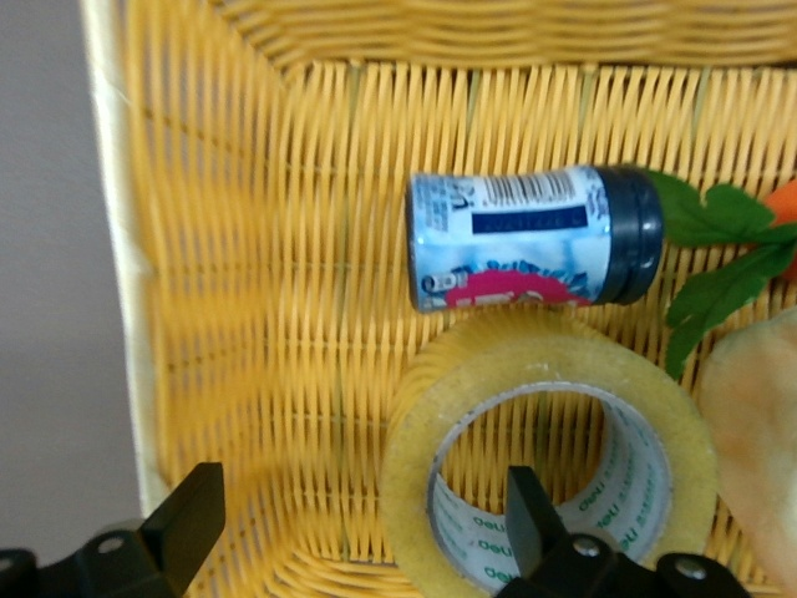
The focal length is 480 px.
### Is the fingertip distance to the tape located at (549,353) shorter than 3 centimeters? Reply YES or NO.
NO.

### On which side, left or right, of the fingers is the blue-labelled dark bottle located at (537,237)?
Right.

